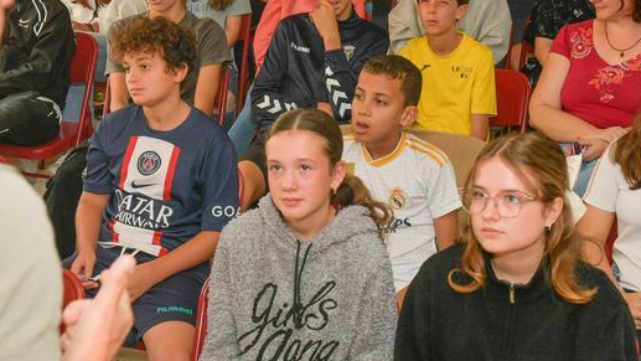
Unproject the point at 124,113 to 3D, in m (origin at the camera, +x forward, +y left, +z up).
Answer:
(3.41, 0.65, 0.22)

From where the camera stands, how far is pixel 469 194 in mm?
2468

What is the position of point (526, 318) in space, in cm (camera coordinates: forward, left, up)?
(235, -45, -30)

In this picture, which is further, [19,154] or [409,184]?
[19,154]

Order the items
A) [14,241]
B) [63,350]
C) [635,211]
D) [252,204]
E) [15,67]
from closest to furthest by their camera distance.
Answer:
1. [14,241]
2. [63,350]
3. [635,211]
4. [252,204]
5. [15,67]

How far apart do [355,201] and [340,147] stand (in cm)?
15

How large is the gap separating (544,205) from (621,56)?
5.84ft

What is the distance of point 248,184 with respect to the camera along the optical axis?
3744 millimetres

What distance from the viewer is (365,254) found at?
2.58 m

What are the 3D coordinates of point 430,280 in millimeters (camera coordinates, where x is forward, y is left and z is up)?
(2416, -252, -230)

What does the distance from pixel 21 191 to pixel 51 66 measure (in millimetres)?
3790

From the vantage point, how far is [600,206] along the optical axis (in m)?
3.14

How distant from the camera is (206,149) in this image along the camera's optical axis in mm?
3244

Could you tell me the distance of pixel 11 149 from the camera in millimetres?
4464

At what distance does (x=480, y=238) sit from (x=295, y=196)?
1.67 ft

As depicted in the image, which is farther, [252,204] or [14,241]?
[252,204]

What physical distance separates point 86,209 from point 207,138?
47cm

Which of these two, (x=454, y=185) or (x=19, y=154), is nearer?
(x=454, y=185)

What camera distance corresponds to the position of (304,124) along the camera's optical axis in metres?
2.75

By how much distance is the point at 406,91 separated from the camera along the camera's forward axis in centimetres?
347

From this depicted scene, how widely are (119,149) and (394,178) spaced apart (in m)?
0.89

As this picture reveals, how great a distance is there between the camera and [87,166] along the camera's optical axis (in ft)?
11.1

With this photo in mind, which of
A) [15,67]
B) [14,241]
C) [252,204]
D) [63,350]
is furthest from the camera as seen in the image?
[15,67]
